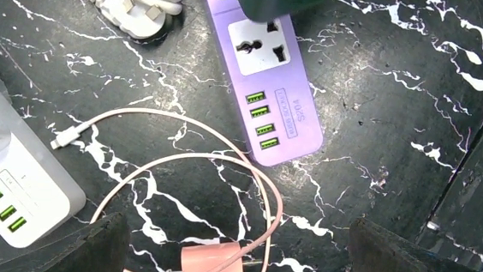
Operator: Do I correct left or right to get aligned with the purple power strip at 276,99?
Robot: Right, judging by the image.
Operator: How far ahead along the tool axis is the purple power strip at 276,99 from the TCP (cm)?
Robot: Approx. 11.3 cm.
